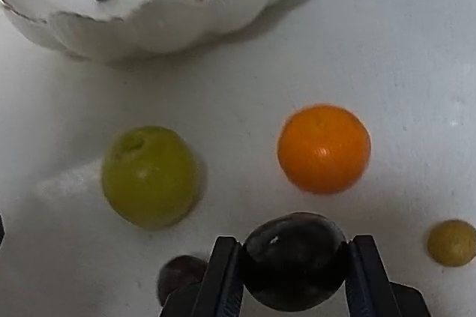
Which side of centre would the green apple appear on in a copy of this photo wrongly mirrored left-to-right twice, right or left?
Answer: left
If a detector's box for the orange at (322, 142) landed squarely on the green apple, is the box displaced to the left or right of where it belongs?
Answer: left
